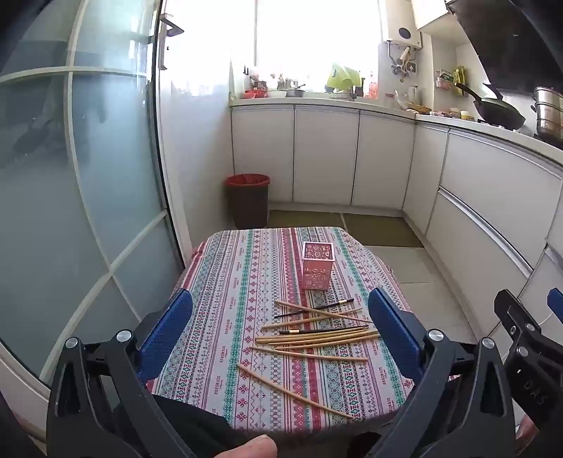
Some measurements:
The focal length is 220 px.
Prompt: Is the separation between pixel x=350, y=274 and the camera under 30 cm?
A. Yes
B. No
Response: B. No

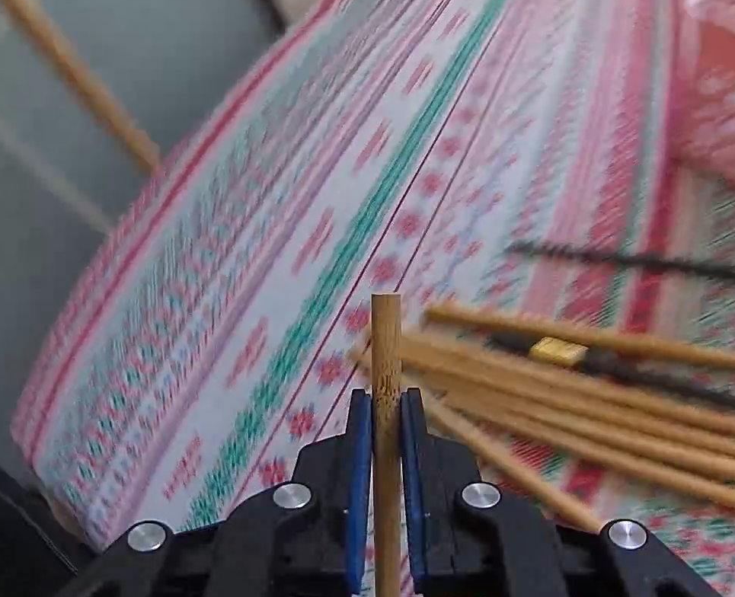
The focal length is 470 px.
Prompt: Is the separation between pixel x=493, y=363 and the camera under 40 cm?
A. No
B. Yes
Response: B. Yes

